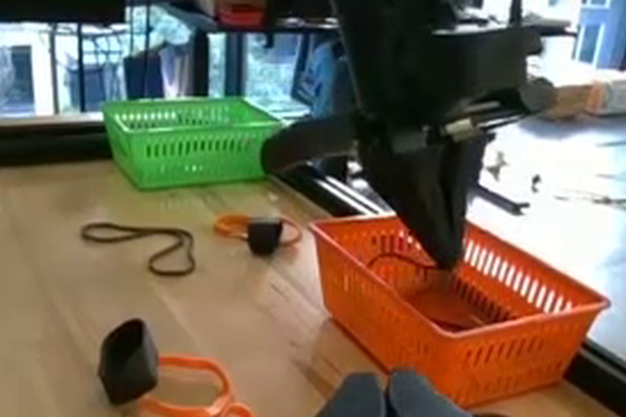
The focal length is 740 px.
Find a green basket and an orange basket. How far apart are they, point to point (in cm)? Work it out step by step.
Green basket: pixel (184, 140), depth ≈ 65.2 cm
Orange basket: pixel (501, 351), depth ≈ 37.5 cm
Offset across the image ≈ 26.2 cm
Depth offset = 65.2 - 37.5 = 27.7 cm
Straight-line distance = √(offset across the image² + depth offset²) = √(26.2² + 27.7²) = 38.1 cm
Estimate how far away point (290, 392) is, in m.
0.396
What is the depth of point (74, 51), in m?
3.057
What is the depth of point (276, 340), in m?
0.445
